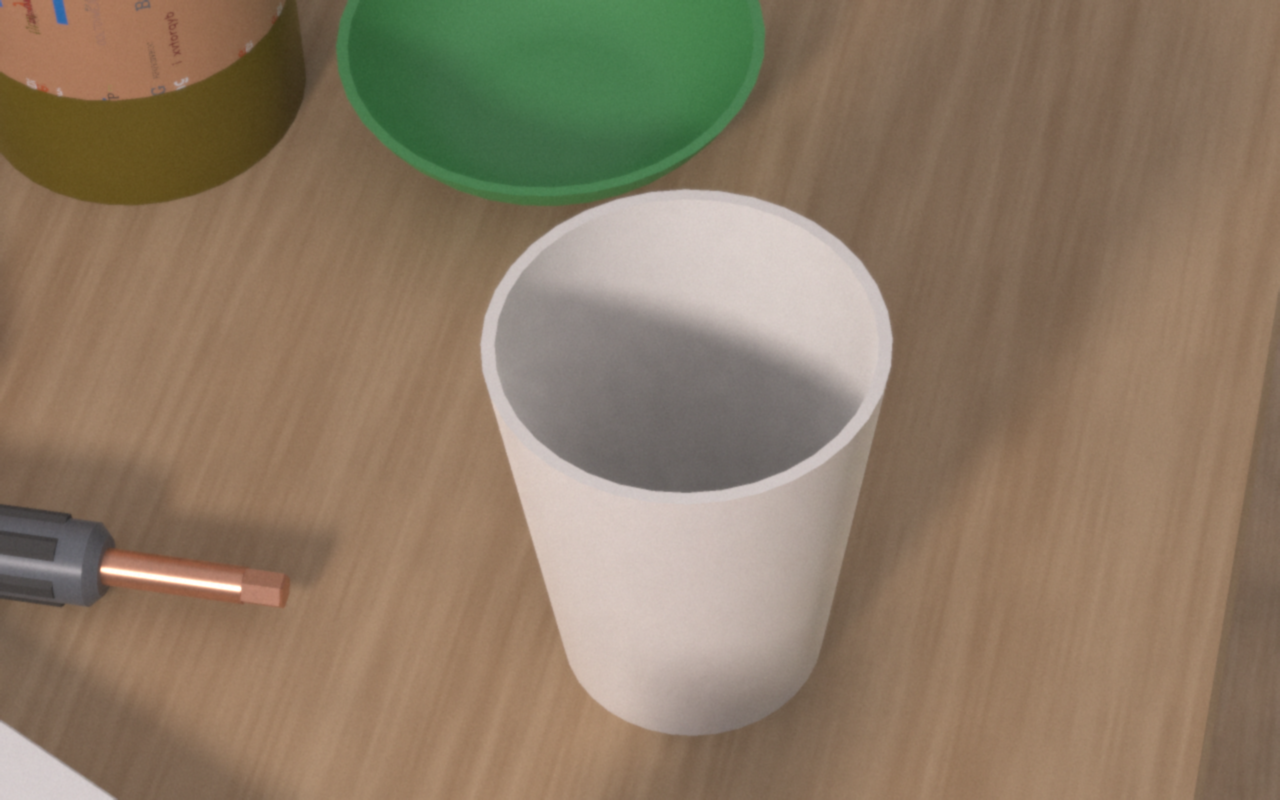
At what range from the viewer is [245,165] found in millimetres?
954

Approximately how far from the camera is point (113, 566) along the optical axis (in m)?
0.854

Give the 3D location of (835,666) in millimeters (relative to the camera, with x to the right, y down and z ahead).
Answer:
(46, 63, 849)

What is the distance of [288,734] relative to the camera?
84.1cm

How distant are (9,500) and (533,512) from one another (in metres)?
0.166

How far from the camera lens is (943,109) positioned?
964 mm

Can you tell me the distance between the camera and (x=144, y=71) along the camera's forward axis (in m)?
0.911

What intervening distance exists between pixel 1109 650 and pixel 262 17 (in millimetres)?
273

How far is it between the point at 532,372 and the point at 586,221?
0.120 ft

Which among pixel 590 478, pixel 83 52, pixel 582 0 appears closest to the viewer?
pixel 590 478

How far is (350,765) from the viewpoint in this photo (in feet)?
2.738

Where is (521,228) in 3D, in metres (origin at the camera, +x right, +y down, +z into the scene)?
(-0.031, -0.045, 0.940)

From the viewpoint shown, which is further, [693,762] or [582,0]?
[582,0]

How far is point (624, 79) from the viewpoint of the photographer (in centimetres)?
96.8

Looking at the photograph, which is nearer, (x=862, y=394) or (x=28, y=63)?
(x=862, y=394)

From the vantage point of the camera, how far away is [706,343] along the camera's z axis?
831mm

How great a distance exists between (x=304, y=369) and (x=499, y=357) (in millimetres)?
141

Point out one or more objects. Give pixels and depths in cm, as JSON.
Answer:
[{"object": "cup", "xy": [688, 401], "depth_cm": 84.4}]
